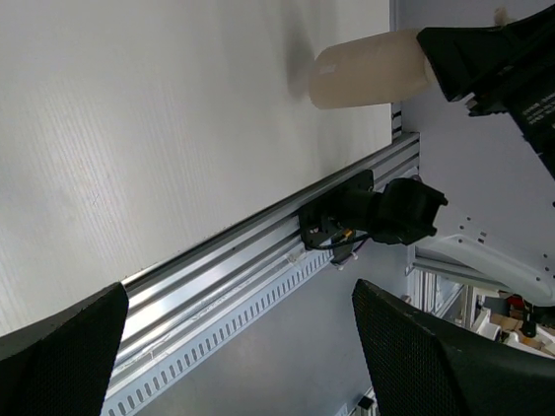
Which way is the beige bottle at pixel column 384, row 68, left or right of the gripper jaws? right
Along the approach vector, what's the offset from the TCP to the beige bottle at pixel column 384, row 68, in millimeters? 320 mm
